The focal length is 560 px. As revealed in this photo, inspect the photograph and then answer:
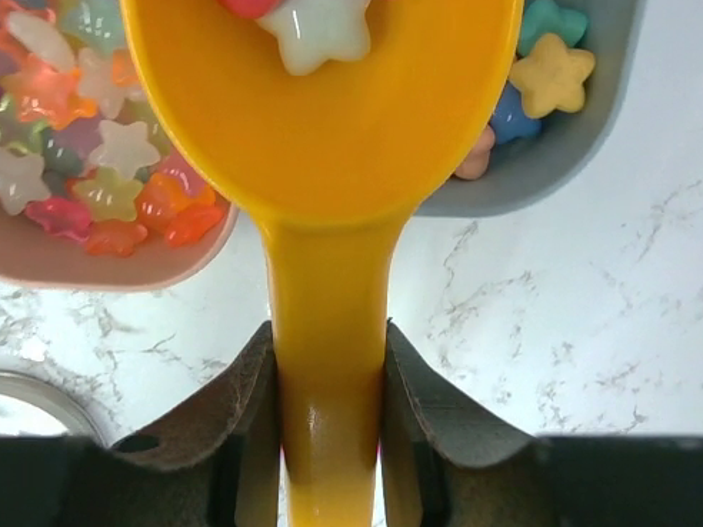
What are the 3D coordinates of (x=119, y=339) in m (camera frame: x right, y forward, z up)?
(-0.097, 0.230, -0.032)

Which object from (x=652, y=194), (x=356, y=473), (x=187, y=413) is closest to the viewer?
(x=187, y=413)

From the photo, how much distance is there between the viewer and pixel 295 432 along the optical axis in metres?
0.118

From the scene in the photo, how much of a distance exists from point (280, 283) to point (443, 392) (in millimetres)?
34

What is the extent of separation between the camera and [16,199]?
17.9 centimetres

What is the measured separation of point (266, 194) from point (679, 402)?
0.236 metres

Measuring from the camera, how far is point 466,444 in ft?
0.237

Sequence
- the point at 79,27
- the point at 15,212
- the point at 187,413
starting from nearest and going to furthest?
the point at 187,413 < the point at 79,27 < the point at 15,212

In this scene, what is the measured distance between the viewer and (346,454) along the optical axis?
0.394ft

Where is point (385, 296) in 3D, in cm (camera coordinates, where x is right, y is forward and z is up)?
(0.6, 10.8, -0.6)

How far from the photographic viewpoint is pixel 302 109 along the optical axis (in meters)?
0.095

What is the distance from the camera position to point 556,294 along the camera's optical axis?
0.225 meters

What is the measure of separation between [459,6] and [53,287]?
14.5 centimetres

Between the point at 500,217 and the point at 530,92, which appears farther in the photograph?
the point at 500,217

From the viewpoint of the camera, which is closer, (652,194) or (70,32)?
(70,32)

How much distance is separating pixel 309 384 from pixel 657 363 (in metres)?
0.191

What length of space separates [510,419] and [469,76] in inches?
7.76

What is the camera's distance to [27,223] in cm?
18.5

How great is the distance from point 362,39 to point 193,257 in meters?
0.100

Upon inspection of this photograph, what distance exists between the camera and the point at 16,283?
17.0 cm

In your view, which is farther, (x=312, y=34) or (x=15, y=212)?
(x=15, y=212)

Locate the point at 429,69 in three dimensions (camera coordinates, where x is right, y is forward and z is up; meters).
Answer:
(0.013, 0.093, 0.032)

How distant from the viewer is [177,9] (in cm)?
8.4
